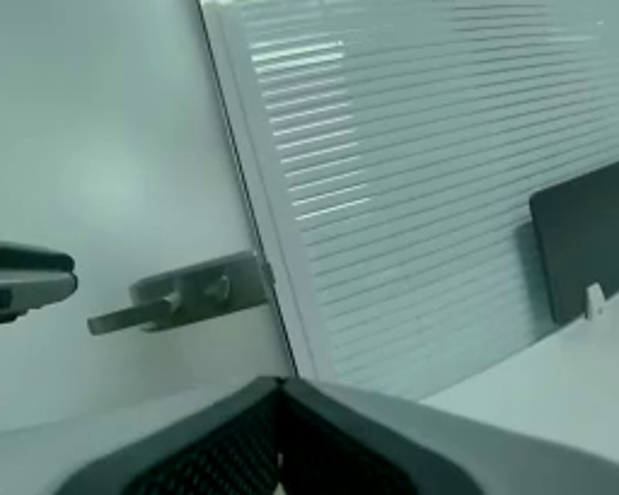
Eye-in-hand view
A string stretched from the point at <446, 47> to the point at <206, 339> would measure 60.8 cm.
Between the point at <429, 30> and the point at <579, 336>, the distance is 57.1 cm.
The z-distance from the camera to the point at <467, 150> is 56.3 cm.
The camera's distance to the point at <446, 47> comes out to 55.2 cm.
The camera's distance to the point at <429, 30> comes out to 54.5 cm.
